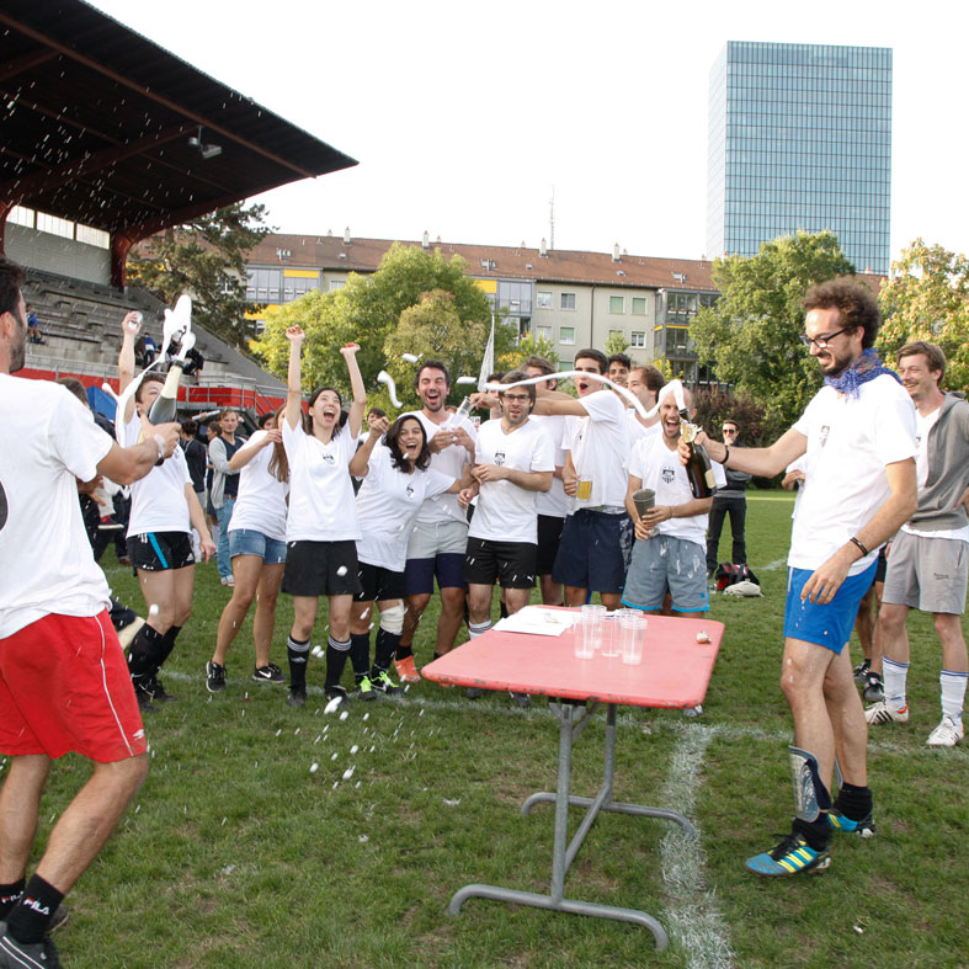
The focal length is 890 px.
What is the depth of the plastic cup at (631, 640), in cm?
344.5
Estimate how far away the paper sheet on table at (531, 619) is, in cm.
390.2
